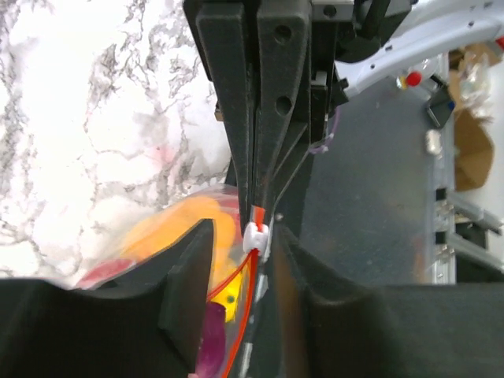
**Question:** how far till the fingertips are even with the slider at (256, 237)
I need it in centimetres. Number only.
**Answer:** 1.1

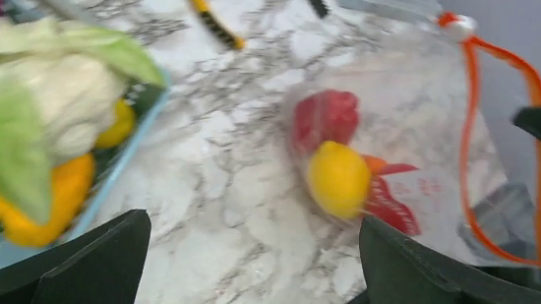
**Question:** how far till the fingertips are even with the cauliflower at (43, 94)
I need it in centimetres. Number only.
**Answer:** 8.9

